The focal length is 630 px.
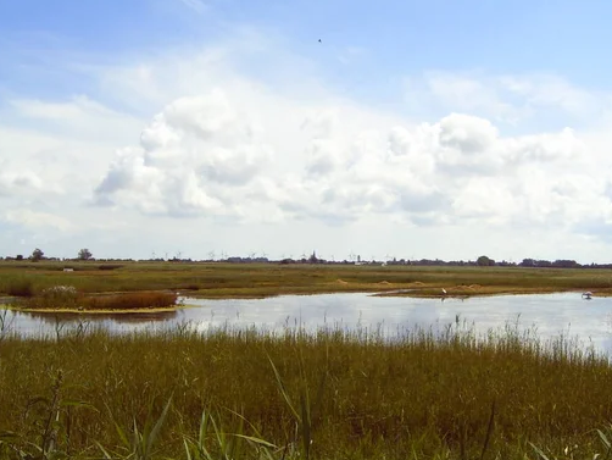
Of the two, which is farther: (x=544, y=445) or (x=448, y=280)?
(x=448, y=280)

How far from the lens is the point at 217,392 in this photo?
29.1 feet

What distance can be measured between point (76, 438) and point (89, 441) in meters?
0.52

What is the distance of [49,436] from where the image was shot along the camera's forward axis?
2.67 m

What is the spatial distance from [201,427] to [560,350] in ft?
36.2

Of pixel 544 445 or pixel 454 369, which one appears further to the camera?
pixel 454 369

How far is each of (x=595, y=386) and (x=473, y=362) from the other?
7.20ft

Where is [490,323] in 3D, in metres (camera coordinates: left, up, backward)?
(-7.22, -3.67, -24.19)

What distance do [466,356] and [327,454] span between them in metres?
7.32

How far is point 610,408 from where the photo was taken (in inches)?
355

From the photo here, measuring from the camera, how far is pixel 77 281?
42.4 meters

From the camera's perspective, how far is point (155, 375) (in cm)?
938

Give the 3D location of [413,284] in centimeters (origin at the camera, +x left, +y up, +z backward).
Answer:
(-977, -498, -5630)

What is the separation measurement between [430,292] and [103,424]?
39.8 meters

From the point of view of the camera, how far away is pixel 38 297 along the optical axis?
104 feet

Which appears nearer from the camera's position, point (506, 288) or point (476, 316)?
point (476, 316)

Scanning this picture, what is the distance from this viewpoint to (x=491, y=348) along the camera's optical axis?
12967 mm

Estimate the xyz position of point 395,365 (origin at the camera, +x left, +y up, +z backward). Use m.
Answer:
(-1.61, -2.43, -11.15)

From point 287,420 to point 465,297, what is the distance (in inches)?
1428

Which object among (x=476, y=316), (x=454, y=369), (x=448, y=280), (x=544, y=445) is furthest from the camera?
(x=448, y=280)

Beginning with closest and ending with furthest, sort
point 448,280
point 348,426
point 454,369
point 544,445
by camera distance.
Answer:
1. point 544,445
2. point 348,426
3. point 454,369
4. point 448,280

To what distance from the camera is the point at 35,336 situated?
16.2 meters

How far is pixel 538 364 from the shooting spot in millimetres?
11732
